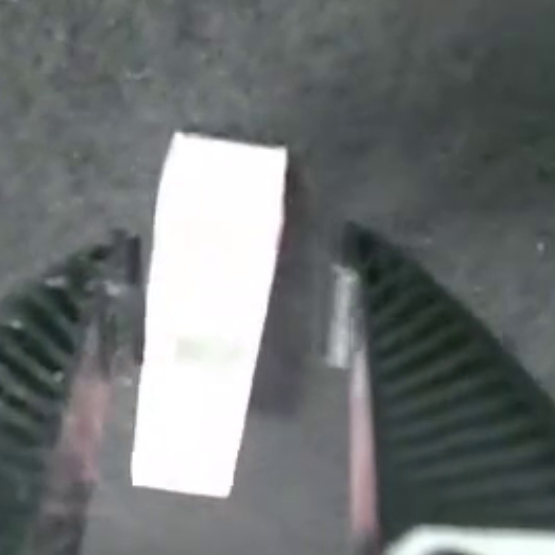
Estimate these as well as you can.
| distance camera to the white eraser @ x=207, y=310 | 122 millimetres |
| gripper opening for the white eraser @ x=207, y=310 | 16 millimetres |
